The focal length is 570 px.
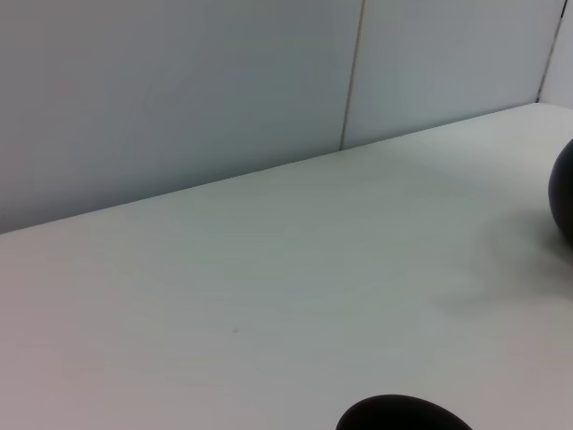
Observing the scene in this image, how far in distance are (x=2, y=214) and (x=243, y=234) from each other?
149mm

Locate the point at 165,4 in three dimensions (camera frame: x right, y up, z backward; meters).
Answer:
(-0.077, 0.135, -0.367)

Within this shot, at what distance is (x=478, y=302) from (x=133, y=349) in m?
0.19

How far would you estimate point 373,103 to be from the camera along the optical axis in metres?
0.55

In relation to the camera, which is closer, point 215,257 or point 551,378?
point 551,378

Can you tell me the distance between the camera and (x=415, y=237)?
390 mm

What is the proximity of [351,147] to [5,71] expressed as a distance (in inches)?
12.76

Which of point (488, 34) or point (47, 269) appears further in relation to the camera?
point (488, 34)

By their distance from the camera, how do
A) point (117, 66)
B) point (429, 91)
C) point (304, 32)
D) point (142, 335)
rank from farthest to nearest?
point (429, 91) → point (304, 32) → point (117, 66) → point (142, 335)

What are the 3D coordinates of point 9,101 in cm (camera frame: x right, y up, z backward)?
(-15.9, 6.5, -32.7)

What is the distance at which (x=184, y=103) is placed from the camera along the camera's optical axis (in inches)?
15.97

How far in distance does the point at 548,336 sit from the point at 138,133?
28.1 centimetres

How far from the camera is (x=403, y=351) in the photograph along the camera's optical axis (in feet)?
0.91

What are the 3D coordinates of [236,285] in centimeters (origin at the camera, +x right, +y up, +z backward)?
(-2.8, -3.9, -31.6)

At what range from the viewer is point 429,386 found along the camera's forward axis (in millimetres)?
257

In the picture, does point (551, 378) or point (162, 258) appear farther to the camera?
point (162, 258)

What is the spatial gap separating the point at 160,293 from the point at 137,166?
0.13 meters

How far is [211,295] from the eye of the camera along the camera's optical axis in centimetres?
30.5

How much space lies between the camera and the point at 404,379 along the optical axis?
0.26 metres

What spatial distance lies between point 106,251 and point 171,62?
13.8cm

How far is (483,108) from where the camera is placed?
0.70 m

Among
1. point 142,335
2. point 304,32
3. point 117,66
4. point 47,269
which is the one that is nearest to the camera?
point 142,335

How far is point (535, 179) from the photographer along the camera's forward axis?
515 millimetres
